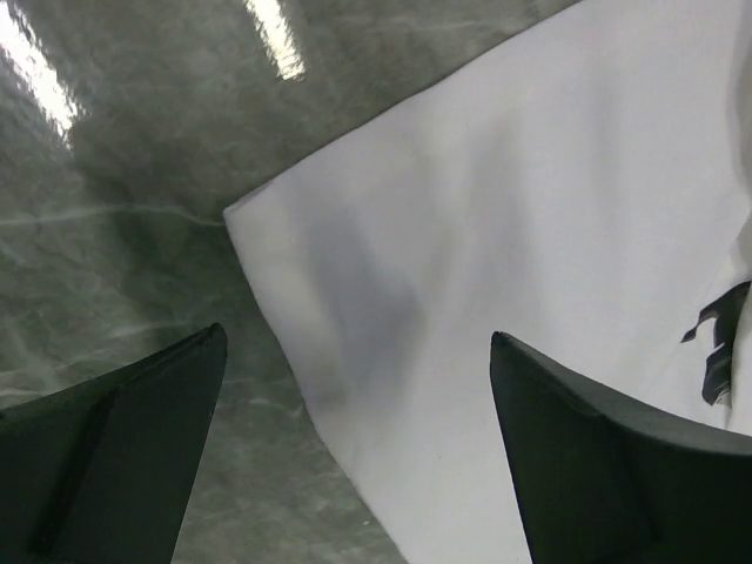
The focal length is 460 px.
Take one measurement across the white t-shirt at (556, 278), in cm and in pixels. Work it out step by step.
Real size ≈ 25.5 cm
Opposite edges: (313, 420), (740, 171)
Apparent size = √((740 − 313)² + (420 − 171)²) = 494 px
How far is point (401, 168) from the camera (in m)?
0.175
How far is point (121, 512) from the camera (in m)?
0.090
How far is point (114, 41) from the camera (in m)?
0.129
